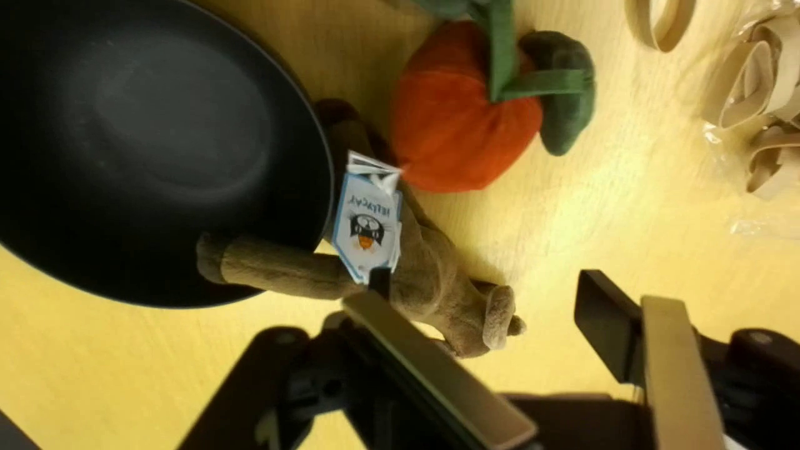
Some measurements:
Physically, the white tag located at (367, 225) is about 6.1 centimetres in length.
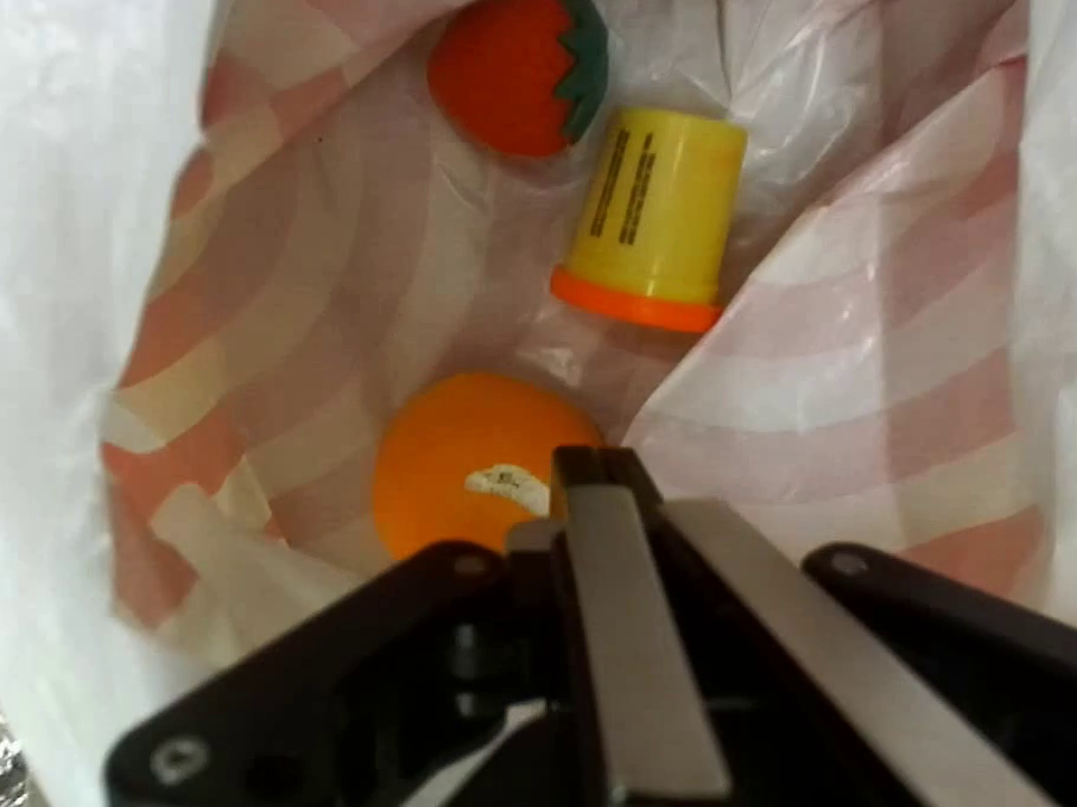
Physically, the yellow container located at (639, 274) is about 5.7 centimetres in length.
